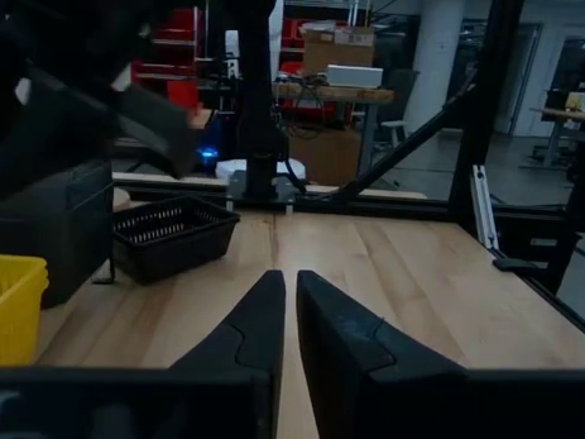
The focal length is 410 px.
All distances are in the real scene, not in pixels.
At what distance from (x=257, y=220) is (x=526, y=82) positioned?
542.9 cm

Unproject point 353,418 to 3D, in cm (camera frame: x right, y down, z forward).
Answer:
(1.0, 3.2, 6.7)

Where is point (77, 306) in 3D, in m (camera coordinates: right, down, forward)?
(-0.230, 0.093, 0.417)

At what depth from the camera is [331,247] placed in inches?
24.84

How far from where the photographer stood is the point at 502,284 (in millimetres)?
570

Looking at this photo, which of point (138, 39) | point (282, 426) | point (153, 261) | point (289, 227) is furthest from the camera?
point (289, 227)

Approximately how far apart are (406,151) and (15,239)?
610mm

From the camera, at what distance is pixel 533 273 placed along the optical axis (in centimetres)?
62.0

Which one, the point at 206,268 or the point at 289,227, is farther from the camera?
the point at 289,227

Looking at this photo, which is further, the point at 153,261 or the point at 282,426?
the point at 153,261

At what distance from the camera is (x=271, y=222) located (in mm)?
709

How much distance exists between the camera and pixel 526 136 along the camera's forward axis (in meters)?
5.188

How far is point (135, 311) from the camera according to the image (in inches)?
16.56

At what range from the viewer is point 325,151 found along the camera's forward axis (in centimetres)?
259.2

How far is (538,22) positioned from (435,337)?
5.660 m

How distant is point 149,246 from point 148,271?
0.112ft

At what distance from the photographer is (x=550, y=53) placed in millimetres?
4936

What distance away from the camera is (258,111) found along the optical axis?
66.1 centimetres

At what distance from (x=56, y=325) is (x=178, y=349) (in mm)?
122

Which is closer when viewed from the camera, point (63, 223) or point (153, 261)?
point (63, 223)

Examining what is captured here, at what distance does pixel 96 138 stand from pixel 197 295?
27.5 centimetres

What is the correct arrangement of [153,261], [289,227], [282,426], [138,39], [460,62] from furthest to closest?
1. [460,62]
2. [289,227]
3. [153,261]
4. [282,426]
5. [138,39]

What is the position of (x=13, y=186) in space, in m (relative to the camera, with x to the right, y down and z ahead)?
(-0.151, -0.018, 0.208)
